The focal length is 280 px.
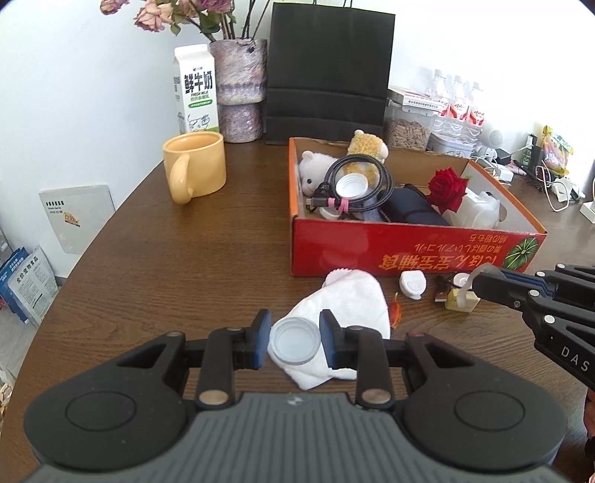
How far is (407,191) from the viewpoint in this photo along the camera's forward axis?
36.0cm

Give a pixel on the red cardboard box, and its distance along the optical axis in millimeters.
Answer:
(405, 245), 249 millimeters

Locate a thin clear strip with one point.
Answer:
[462, 297]

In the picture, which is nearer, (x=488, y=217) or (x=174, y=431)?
(x=174, y=431)

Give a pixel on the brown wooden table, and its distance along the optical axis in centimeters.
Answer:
(179, 268), 28.1 centimeters

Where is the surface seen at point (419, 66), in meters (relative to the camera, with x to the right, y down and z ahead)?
(0.312, -0.460, 0.542)

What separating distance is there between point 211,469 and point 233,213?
344 mm

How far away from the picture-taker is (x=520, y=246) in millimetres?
256

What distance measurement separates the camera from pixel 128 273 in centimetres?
26.9

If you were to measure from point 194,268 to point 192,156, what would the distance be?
168 millimetres

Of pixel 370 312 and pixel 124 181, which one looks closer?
pixel 370 312

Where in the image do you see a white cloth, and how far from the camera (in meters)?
(353,305), 0.227 meters

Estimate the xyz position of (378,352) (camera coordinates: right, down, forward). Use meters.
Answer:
(0.027, 0.034, 0.083)

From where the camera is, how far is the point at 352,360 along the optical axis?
0.097 meters

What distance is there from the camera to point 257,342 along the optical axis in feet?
0.340

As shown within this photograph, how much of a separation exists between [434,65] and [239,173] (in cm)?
57.0

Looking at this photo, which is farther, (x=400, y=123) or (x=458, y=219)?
(x=400, y=123)

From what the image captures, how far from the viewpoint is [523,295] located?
0.427 feet

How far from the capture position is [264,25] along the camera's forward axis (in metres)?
0.484

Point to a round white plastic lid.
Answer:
[294, 340]

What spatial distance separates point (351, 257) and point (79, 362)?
278 millimetres

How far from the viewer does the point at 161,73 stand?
22.01 inches
